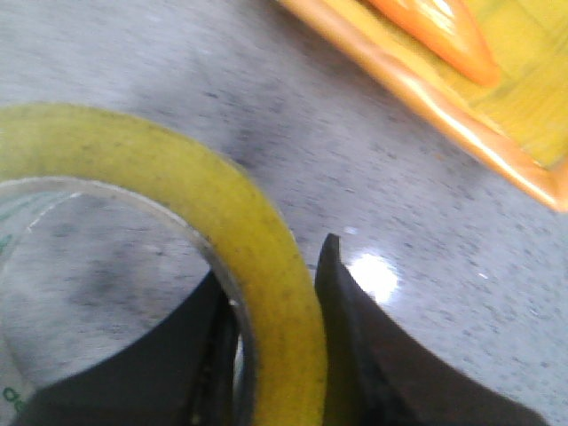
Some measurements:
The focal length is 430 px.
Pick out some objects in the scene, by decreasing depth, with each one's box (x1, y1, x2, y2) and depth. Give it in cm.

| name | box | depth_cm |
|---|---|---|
| orange plastic object | [369, 0, 500, 85] | 19.7 |
| orange plastic object | [280, 0, 568, 211] | 18.8 |

